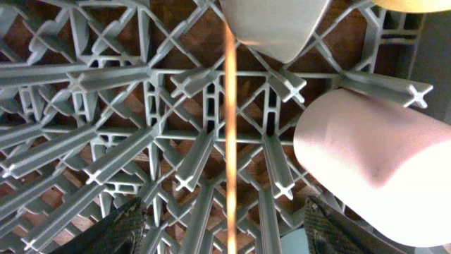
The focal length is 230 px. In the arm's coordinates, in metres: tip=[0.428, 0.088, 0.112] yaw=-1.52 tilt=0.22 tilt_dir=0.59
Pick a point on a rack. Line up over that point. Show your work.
Rack: pixel (176, 141)
Going straight down, the gripper lands at: (238, 135)
Error right in the picture ≈ -0.057 m
Error up in the picture ≈ -0.010 m
Picture right, in the arm's axes = (cos(yaw), sin(yaw)) = (cos(-1.52), sin(-1.52)) = (0.051, -0.999)
Picture up, in the arm's axes = (-sin(yaw), cos(yaw)) = (0.999, 0.051)
Move = error right · picture right + error up · picture up = -0.057 · (0.051, -0.999) + (-0.010) · (0.999, 0.051) = (-0.013, 0.056) m
Target = tip + move = (0.428, 0.088) + (-0.013, 0.056) = (0.415, 0.144) m
Length of the move = √((-0.013)² + 0.056²) = 0.057 m
Lined up before the move (within 0.02 m)? 0.057 ≥ 0.02, so no
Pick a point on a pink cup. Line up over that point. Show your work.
Pink cup: pixel (366, 155)
Going straight down, the gripper lands at: (238, 135)
Error right in the picture ≈ 0.065 m
Error up in the picture ≈ 0.018 m (as if seen from straight overhead; perspective puts the point's pixel below the landing spot)
Picture right, in the arm's axes = (cos(yaw), sin(yaw)) = (cos(-1.52), sin(-1.52)) = (0.051, -0.999)
Picture up, in the arm's axes = (-sin(yaw), cos(yaw)) = (0.999, 0.051)
Move = error right · picture right + error up · picture up = 0.065 · (0.051, -0.999) + 0.018 · (0.999, 0.051) = (0.021, -0.064) m
Target = tip + move = (0.428, 0.088) + (0.021, -0.064) = (0.449, 0.024) m
Length of the move = √(0.021² + (-0.064)²) = 0.067 m
Lined up before the move (within 0.02 m)? 0.067 ≥ 0.02, so no
